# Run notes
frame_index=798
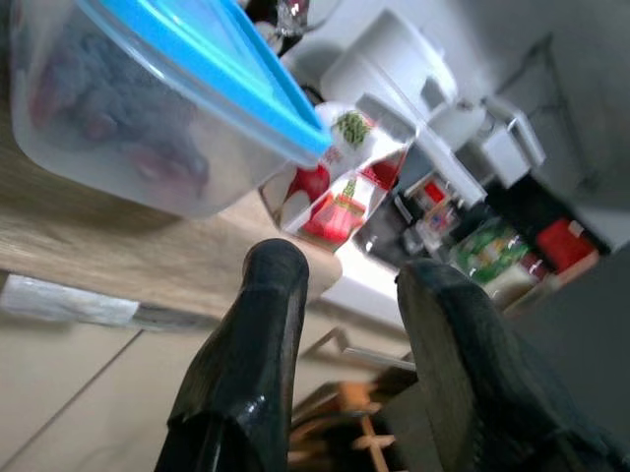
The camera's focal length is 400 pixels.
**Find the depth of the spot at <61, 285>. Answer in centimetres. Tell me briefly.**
I'd estimate 21.3 centimetres.

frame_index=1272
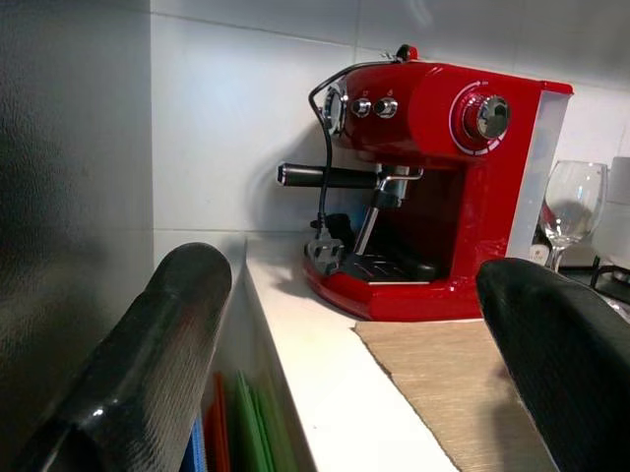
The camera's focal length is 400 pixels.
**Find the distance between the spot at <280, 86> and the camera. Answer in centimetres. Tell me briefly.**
The depth is 56.3 centimetres.

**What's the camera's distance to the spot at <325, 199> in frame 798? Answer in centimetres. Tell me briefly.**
It's roughly 27.5 centimetres from the lens.

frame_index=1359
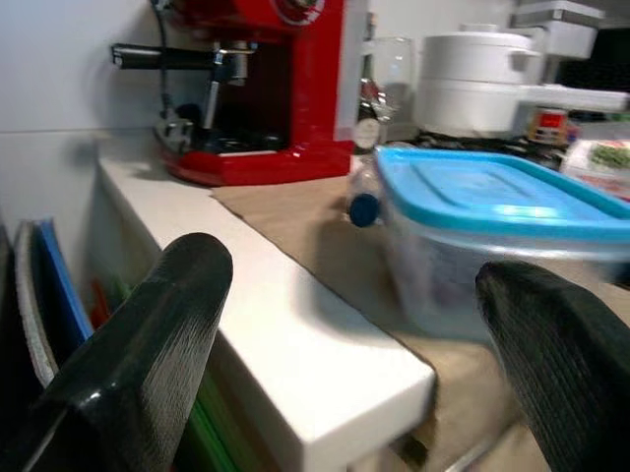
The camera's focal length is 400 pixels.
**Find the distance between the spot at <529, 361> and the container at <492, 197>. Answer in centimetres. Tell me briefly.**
Around 17.4 centimetres.

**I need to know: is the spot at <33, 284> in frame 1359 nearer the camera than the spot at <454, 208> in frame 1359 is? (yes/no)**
no

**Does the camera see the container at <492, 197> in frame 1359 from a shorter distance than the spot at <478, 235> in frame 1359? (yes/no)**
no

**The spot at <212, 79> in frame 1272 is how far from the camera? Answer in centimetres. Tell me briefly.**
Its depth is about 53.4 centimetres.

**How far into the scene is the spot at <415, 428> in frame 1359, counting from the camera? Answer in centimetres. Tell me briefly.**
It's 22.8 centimetres away.

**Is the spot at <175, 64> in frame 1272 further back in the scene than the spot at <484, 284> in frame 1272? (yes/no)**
yes

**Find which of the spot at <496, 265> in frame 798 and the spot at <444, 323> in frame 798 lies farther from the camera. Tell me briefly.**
Looks like the spot at <496, 265> in frame 798.

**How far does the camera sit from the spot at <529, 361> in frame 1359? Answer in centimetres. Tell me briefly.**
Estimated at 7.9 centimetres.

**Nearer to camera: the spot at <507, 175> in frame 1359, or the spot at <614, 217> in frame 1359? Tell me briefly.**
The spot at <614, 217> in frame 1359 is closer.

